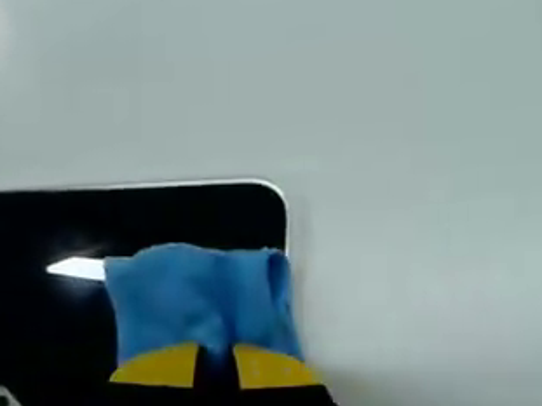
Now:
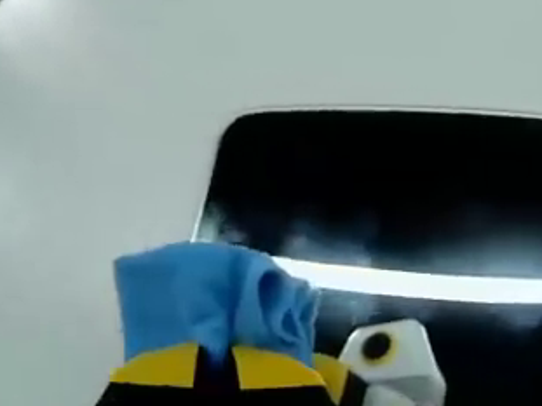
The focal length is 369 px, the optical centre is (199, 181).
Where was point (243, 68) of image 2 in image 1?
out of view
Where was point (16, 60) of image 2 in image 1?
out of view
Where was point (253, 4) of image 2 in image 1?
[6, 98]
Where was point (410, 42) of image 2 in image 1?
[71, 127]
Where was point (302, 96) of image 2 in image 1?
[3, 181]
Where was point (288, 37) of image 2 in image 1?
[11, 130]
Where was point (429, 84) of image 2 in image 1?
[67, 165]
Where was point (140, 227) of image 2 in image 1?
out of view
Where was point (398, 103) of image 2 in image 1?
[45, 184]
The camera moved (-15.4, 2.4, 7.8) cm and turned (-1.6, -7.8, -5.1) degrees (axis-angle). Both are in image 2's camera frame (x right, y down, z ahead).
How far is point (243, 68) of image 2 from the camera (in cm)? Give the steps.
Match in image 1: out of view, so can't triangulate
Estimated depth ≈ 19.7 cm
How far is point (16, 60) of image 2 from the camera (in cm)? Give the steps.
Match in image 1: out of view, so can't triangulate
Estimated depth ≈ 36.8 cm
